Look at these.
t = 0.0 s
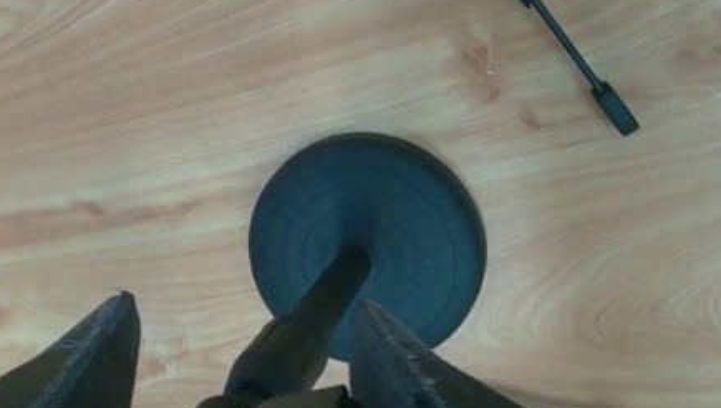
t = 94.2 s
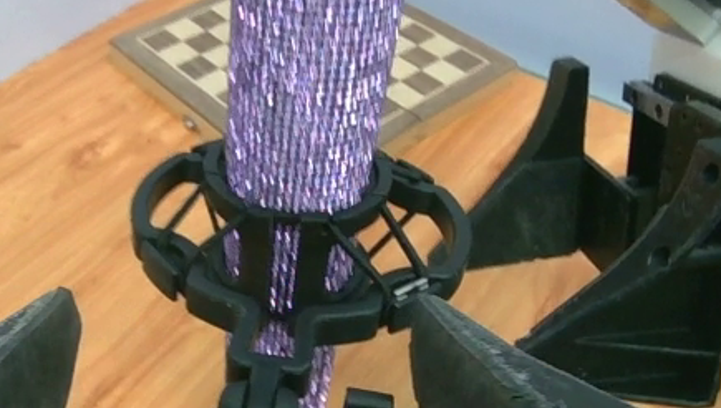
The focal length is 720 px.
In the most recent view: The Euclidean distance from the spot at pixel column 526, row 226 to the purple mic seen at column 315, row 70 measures 232 mm.
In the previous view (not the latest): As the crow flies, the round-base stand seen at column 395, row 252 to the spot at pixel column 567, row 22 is 118 mm.
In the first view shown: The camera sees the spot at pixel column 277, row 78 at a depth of 335 mm.
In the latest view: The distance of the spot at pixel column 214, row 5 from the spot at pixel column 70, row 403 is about 467 mm.
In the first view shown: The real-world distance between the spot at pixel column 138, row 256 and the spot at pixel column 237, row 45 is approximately 126 mm.
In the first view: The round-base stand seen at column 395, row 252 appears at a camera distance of 327 mm.
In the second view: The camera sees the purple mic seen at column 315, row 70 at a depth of 167 mm.
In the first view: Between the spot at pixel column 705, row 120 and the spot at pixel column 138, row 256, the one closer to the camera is the spot at pixel column 705, row 120.
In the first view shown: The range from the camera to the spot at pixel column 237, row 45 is 336 mm.
